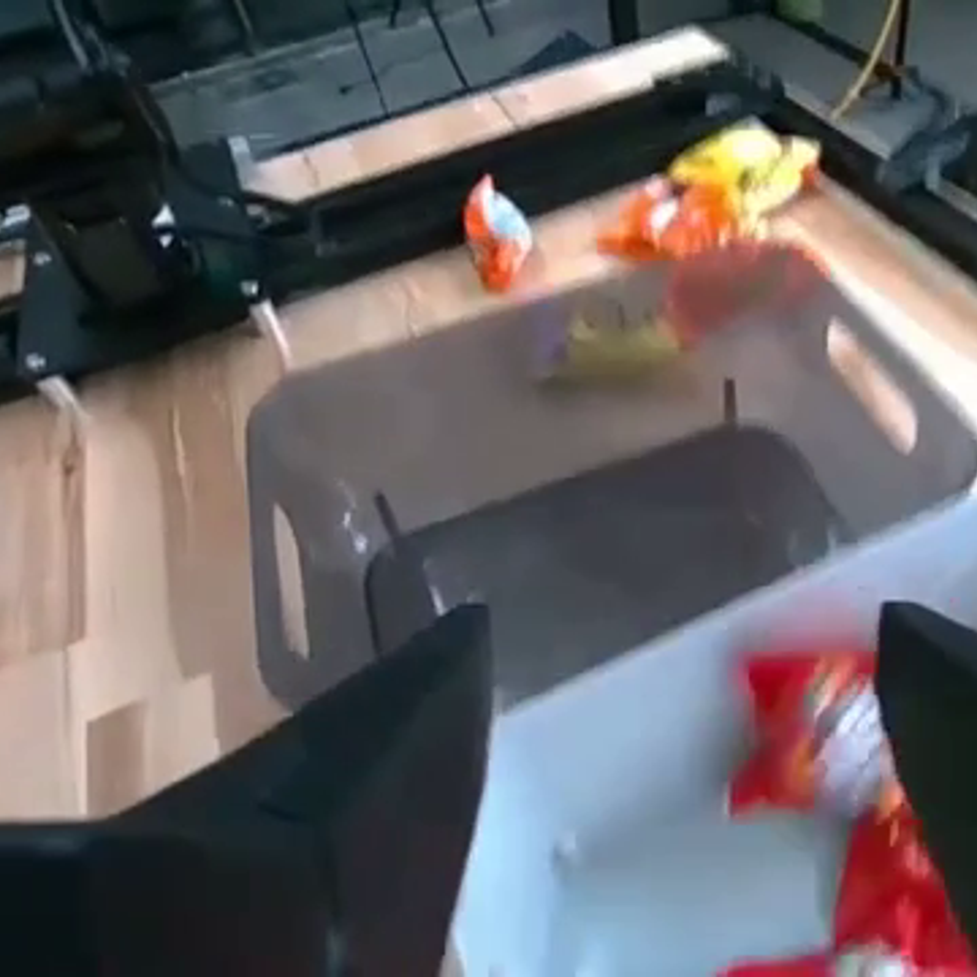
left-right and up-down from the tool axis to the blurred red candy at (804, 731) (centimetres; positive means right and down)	[+3.8, +8.0]
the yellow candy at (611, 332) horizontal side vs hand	left
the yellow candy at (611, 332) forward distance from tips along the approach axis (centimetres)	27.8
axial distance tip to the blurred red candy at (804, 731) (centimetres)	9.2
